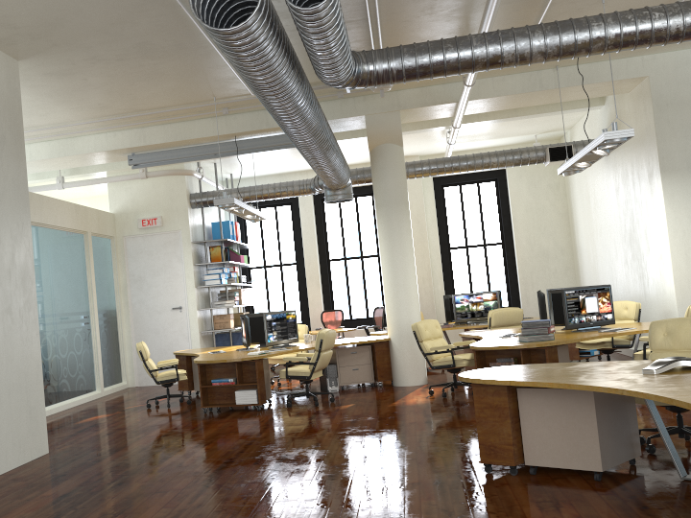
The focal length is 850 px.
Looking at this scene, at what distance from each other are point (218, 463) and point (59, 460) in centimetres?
188

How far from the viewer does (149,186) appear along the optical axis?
16.6 meters

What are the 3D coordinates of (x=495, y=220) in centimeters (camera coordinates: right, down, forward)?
(458, -121, 2787)

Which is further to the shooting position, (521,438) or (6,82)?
(6,82)

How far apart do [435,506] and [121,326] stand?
1169 cm

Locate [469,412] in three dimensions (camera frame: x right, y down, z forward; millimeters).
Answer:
(1374, 1747, 10063)

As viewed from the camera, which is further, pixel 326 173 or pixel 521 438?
pixel 326 173

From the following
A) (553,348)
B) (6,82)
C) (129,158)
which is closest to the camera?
(6,82)

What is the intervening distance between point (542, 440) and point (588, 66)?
7799mm

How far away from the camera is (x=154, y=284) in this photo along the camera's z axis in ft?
54.4

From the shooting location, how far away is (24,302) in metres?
8.76

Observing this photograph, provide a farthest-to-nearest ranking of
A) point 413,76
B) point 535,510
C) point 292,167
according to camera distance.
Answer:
point 292,167, point 413,76, point 535,510

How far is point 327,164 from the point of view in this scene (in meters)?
12.4

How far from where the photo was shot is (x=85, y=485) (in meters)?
7.12

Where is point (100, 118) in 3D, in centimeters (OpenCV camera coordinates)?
(-366, -213, 1241)

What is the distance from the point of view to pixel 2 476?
7.77 metres

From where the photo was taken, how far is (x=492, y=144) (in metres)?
19.4

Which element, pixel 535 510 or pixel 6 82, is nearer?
pixel 535 510

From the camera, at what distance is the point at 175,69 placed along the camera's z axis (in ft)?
34.1

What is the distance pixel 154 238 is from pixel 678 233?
9.14 m

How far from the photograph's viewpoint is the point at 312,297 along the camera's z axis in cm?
2004

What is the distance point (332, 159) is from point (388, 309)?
8.55ft

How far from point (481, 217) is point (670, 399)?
50.1ft
